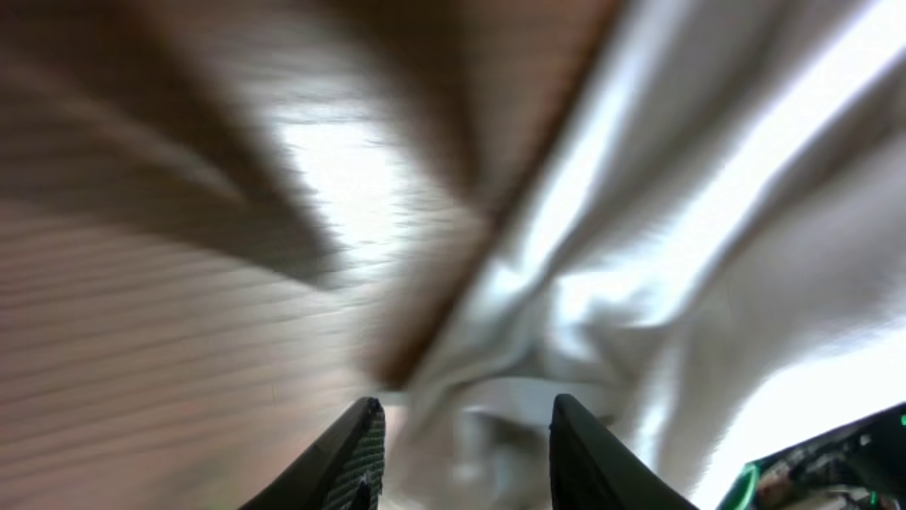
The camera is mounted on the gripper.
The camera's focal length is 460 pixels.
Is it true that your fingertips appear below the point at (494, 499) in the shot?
No
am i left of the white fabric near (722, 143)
Yes
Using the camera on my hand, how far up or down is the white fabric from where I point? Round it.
Up by 2 inches
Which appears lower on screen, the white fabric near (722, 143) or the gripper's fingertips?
The gripper's fingertips
